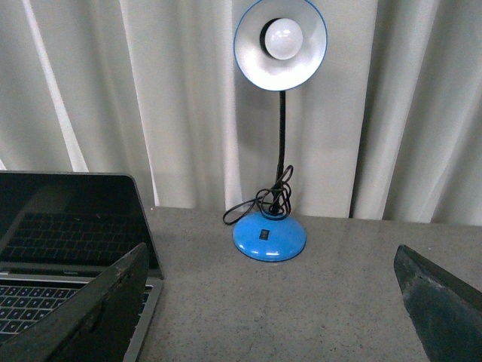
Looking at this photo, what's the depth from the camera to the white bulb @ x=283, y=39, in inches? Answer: Approx. 14.6 inches
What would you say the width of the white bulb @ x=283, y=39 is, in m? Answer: Approx. 0.046 meters
